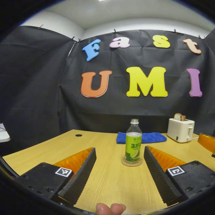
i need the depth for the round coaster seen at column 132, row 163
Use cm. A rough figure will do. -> 28 cm
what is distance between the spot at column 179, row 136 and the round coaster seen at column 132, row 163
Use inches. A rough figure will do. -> 14 in
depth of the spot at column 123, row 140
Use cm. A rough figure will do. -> 53 cm
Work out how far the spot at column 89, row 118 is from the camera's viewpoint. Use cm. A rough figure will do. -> 76 cm
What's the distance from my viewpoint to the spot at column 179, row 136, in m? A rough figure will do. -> 0.41 m
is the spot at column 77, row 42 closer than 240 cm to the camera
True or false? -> True
